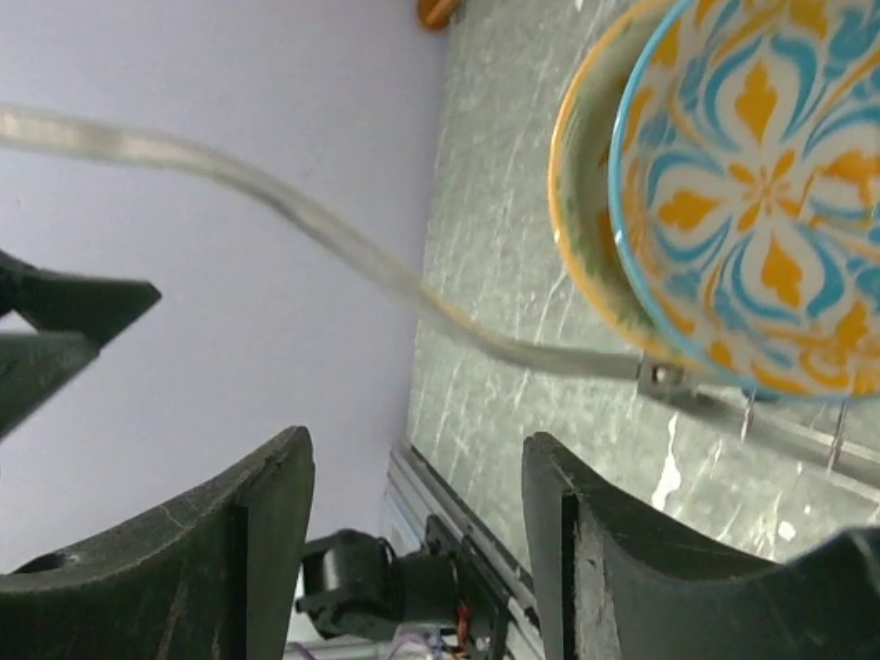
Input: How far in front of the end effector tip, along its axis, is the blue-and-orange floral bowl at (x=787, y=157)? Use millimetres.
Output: 98 millimetres
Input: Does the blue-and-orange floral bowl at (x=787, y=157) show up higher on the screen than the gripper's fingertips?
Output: Yes
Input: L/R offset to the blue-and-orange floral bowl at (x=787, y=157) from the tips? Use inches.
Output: Right by 4.4 inches
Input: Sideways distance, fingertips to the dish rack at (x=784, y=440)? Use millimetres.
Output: Right by 155 millimetres
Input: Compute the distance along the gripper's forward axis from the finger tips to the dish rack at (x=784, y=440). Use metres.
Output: 0.076 metres
